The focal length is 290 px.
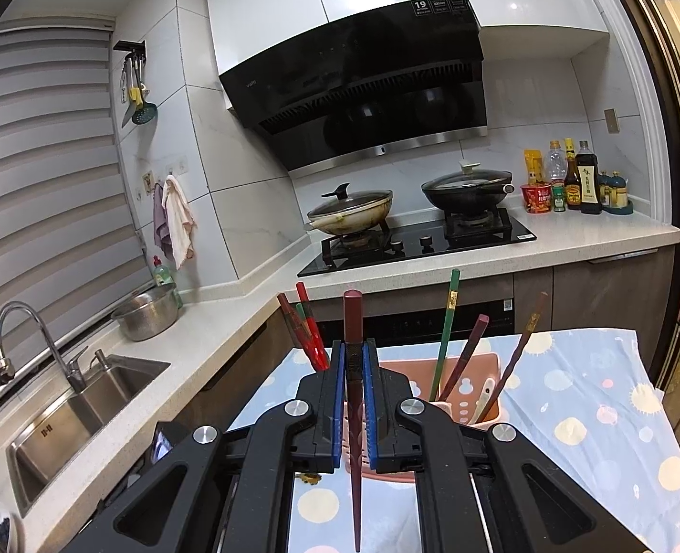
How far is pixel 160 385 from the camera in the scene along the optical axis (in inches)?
20.46

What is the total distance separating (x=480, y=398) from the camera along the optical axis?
274 millimetres

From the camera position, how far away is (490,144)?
104.0 cm

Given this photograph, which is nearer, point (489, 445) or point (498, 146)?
point (489, 445)

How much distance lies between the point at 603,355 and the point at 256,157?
4.104 ft

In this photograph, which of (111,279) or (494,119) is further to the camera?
(494,119)

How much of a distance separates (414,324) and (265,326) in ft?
1.40

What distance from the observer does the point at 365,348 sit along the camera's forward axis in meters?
0.12

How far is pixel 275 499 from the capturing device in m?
0.05

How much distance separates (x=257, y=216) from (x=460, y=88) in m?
0.90

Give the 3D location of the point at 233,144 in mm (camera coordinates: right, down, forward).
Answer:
(-398, -482, 966)

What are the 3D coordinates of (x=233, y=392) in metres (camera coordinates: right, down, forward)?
(-0.264, 0.283, 0.654)

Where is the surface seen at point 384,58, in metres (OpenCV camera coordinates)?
(0.129, -0.686, 0.737)

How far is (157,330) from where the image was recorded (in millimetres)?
823

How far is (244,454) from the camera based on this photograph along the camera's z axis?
0.07 meters

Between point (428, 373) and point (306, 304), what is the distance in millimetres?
149

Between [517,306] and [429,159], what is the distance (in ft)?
2.42

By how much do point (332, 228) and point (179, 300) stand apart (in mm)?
653

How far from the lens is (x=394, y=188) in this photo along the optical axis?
1240 mm

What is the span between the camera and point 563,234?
681mm

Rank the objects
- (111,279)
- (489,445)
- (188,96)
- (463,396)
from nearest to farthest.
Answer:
1. (489,445)
2. (463,396)
3. (188,96)
4. (111,279)

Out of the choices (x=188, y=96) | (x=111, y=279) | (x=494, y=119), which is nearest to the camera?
(x=188, y=96)

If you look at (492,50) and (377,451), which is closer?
(377,451)
